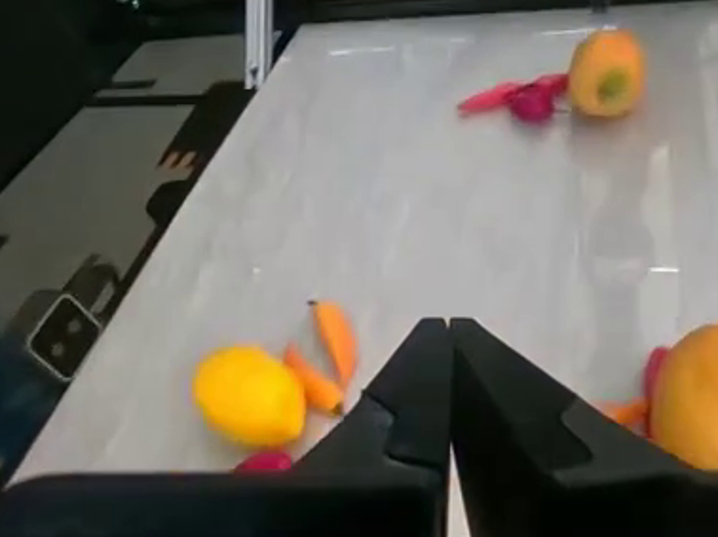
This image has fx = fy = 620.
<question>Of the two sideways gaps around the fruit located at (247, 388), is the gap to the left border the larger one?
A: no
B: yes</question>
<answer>A</answer>
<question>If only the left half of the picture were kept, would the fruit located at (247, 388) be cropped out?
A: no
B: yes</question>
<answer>A</answer>
